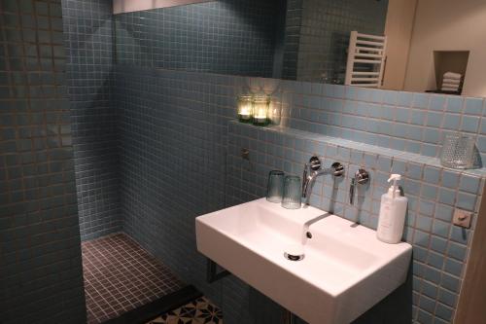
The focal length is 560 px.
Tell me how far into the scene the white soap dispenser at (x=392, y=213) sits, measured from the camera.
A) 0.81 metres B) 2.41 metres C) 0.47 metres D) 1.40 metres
D

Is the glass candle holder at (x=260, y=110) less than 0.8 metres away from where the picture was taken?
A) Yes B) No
B

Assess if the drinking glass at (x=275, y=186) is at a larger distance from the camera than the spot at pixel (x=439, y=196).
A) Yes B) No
A

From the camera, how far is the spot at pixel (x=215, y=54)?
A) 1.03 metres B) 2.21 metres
B

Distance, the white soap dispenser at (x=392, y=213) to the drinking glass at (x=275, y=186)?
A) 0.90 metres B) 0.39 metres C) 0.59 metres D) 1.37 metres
B

